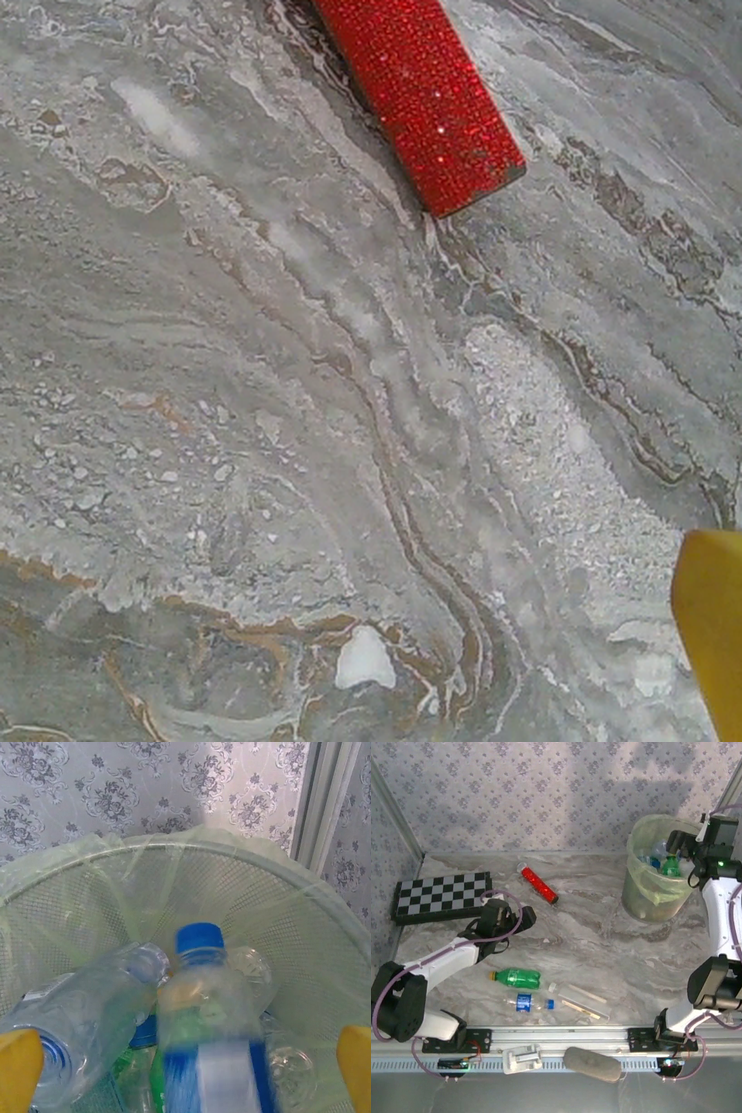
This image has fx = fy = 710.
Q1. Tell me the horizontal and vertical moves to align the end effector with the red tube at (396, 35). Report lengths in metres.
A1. 0.029 m right; 0.051 m up

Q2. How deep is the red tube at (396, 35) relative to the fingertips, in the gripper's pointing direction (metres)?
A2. about 0.193 m

